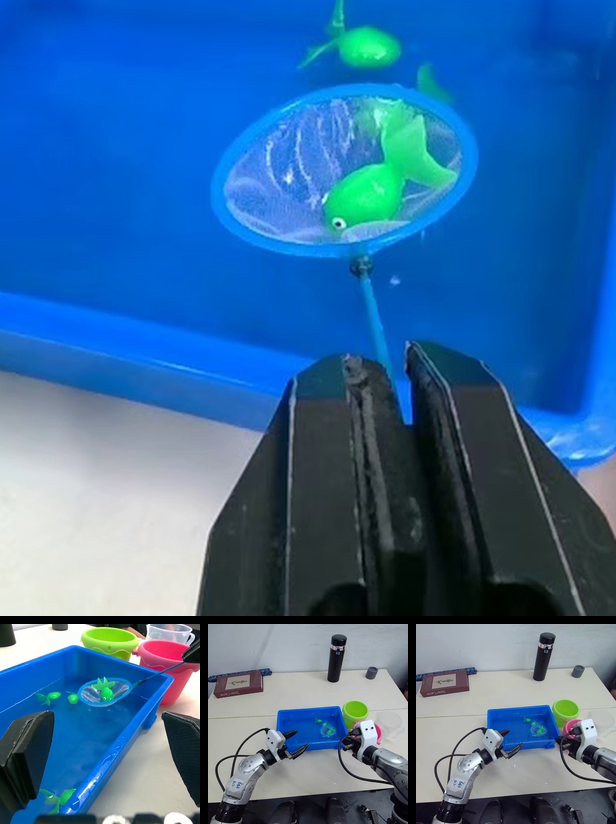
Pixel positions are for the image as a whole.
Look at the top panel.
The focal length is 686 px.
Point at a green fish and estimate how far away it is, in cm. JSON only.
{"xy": [364, 197], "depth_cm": 19.3}
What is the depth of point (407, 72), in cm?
25.9
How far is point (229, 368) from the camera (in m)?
0.15
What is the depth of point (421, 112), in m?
0.20
